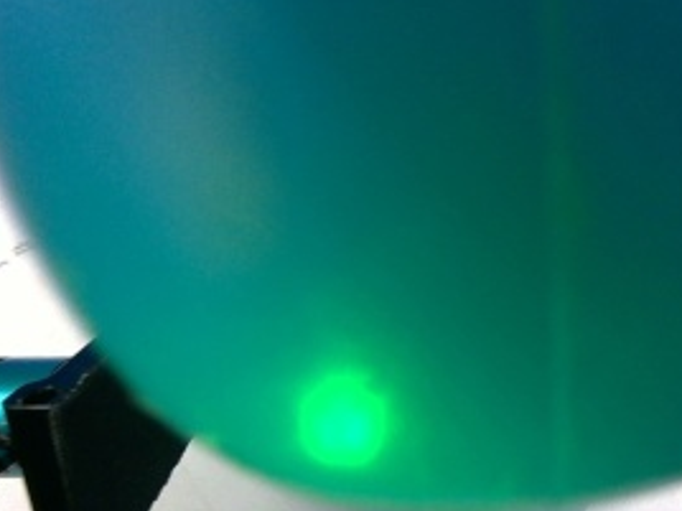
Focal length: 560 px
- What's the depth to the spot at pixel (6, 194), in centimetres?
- It's roughly 24.4 cm from the lens.
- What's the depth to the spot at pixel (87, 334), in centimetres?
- It's roughly 19.9 cm from the lens.
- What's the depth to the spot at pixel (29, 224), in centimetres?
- It's roughly 21.6 cm from the lens.
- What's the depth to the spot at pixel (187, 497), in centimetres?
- It's roughly 16.3 cm from the lens.
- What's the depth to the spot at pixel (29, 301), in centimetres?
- It's roughly 21.3 cm from the lens.
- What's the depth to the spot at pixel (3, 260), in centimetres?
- It's roughly 22.6 cm from the lens.
